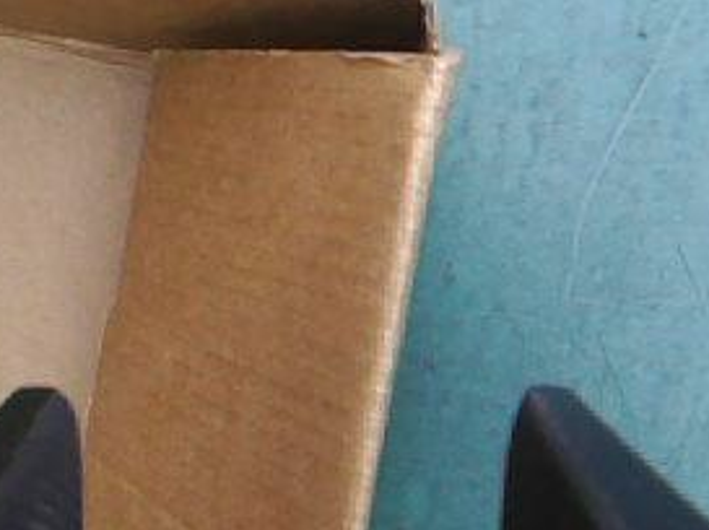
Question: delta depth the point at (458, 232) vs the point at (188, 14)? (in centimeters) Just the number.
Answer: 6.1

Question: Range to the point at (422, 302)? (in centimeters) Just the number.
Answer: 31.1

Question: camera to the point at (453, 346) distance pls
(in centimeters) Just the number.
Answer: 31.1

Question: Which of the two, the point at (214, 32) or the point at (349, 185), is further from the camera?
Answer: point at (214, 32)

